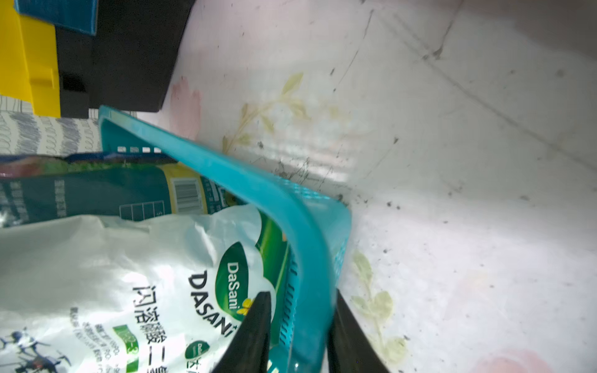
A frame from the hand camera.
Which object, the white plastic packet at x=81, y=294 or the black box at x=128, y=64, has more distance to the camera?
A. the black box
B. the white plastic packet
A. the black box
